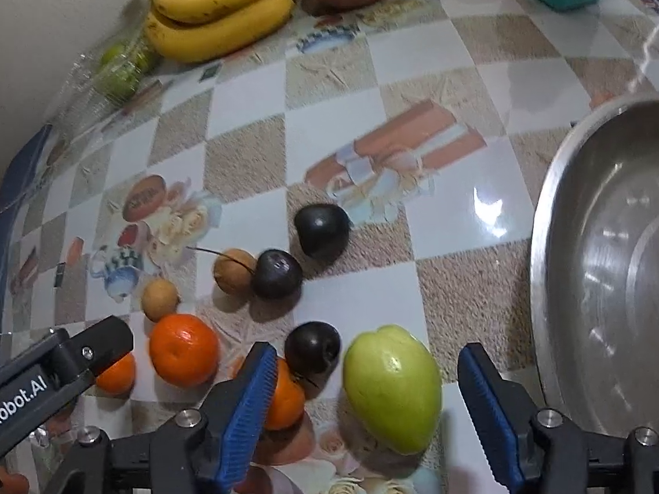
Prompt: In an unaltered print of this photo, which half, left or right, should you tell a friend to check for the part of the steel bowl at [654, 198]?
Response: right

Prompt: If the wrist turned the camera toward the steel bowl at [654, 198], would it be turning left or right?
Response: right

